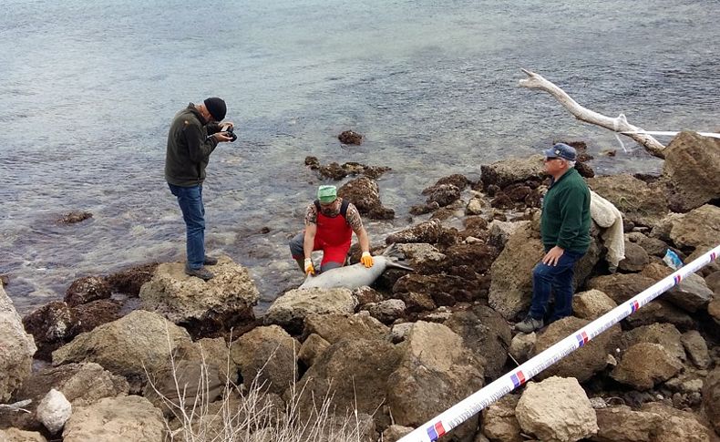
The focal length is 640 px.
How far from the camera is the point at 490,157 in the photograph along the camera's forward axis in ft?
48.5

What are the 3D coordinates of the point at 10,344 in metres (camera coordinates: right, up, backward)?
(-3.02, -1.06, -5.54)

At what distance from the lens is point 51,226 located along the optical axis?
41.4 feet

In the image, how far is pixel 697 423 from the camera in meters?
4.89

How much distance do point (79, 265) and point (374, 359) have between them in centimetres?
730

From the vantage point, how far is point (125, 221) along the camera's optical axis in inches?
505

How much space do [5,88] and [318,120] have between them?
11577 mm

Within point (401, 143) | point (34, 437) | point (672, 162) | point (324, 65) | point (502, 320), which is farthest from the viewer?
point (324, 65)

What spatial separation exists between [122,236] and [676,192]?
1007cm

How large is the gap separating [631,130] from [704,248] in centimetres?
576

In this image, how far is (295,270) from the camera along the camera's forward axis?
10703mm

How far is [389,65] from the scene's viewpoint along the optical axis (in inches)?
878

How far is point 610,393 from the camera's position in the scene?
600cm

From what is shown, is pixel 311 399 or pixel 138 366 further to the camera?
pixel 138 366

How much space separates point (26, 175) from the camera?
15.0m

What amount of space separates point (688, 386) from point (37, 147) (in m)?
16.0

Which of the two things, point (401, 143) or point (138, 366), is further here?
point (401, 143)

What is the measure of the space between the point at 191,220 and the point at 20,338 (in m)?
3.16

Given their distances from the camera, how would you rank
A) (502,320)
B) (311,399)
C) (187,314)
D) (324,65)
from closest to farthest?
(311,399) → (502,320) → (187,314) → (324,65)

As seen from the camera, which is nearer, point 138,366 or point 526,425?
point 526,425

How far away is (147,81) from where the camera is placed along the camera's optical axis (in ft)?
71.3

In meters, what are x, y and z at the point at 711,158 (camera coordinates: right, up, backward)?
(5.85, 1.05, -10.66)

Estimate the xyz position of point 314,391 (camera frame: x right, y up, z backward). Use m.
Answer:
(-0.40, -1.52, -5.72)
